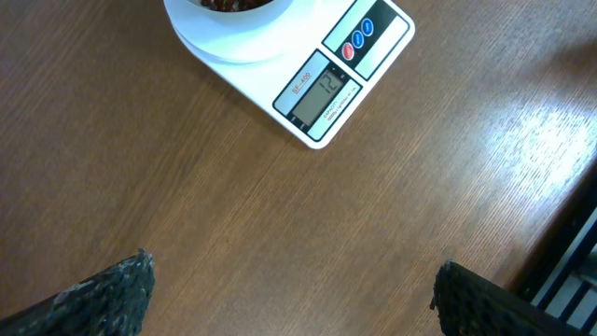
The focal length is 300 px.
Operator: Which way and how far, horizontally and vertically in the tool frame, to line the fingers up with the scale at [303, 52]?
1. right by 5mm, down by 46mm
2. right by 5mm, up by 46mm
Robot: 2.
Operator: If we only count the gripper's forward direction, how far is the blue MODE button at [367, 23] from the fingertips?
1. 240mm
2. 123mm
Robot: 1.
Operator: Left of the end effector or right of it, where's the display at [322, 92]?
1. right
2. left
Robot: 1.
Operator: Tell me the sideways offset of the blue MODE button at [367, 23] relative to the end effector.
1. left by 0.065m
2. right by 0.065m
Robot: 2.
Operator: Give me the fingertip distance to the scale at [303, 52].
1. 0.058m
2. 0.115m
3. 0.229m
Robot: 3.
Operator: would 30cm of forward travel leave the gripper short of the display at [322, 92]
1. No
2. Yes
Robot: 1.
